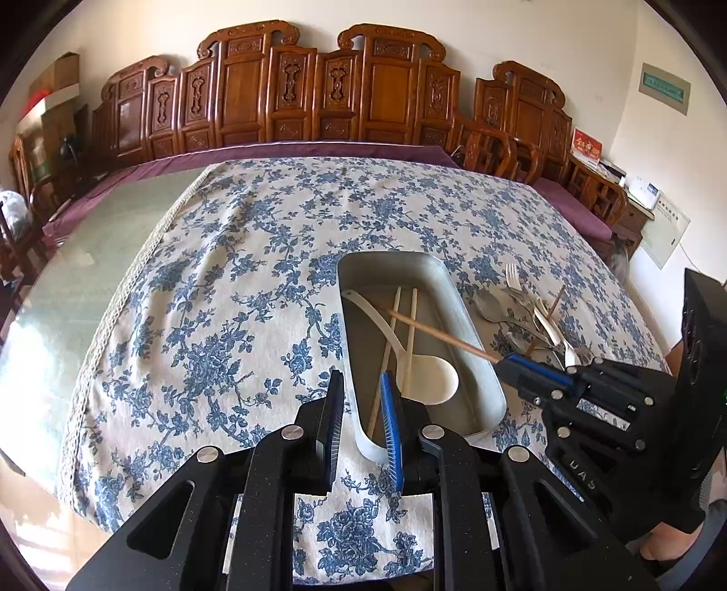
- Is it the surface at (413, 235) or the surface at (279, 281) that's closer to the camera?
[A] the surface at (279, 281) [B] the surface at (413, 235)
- [A]
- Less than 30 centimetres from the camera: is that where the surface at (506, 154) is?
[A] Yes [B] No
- [B]
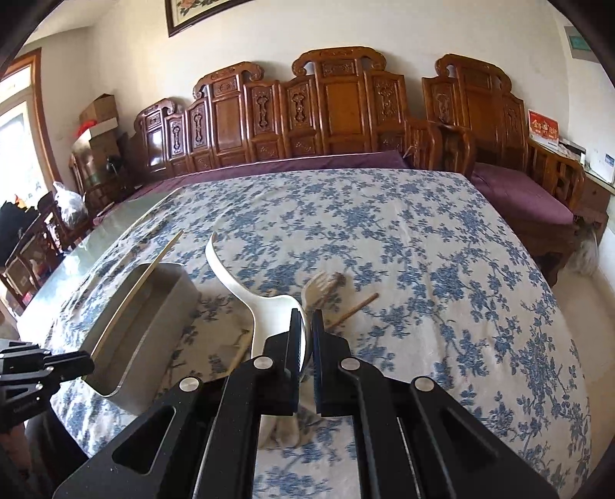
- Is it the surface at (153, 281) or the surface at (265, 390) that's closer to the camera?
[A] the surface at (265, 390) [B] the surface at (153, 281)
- [A]
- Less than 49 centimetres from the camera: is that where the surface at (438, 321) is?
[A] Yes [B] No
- [A]
